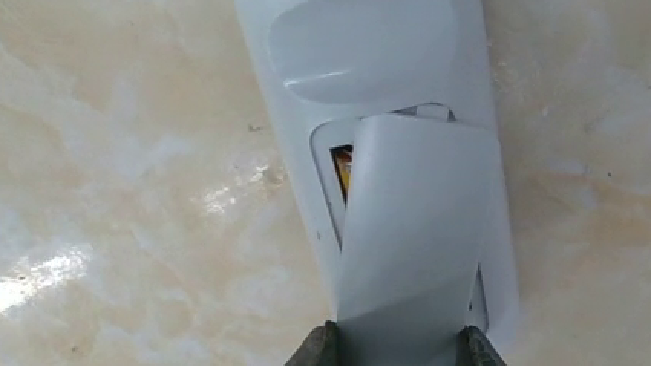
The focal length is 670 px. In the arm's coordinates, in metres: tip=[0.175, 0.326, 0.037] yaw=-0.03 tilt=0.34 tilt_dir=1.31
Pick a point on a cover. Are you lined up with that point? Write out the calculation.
Cover: at (414, 244)
Spot straight below the gripper: (400, 339)
Gap right in the picture ≈ 0.002 m
Gap up in the picture ≈ 0.029 m
Picture right, in the arm's axes = (cos(yaw), sin(yaw)) = (cos(-0.03), sin(-0.03)) = (1.000, -0.030)
Picture up, in the arm's axes = (-sin(yaw), cos(yaw)) = (0.030, 1.000)
Move = gap right · picture right + gap up · picture up = 0.002 · (1.000, -0.030) + 0.029 · (0.030, 1.000) = (0.003, 0.029) m
New position = tip + move = (0.175, 0.326) + (0.003, 0.029) = (0.178, 0.355) m
Length of the move = √(0.003² + 0.029²) = 0.029 m
Lined up (within 0.02 m)? 0.029 ≥ 0.02, so no
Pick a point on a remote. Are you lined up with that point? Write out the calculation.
Remote: at (359, 46)
Spot straight below the gripper: (400, 339)
Gap right in the picture ≈ -0.007 m
Gap up in the picture ≈ 0.066 m
Picture right, in the arm's axes = (cos(yaw), sin(yaw)) = (cos(-0.03), sin(-0.03)) = (1.000, -0.030)
Picture up, in the arm's axes = (-sin(yaw), cos(yaw)) = (0.030, 1.000)
Move = gap right · picture right + gap up · picture up = -0.007 · (1.000, -0.030) + 0.066 · (0.030, 1.000) = (-0.005, 0.066) m
New position = tip + move = (0.175, 0.326) + (-0.005, 0.066) = (0.170, 0.392) m
Length of the move = √((-0.005)² + 0.066²) = 0.066 m
Lined up (within 0.02 m)? 0.066 ≥ 0.02, so no
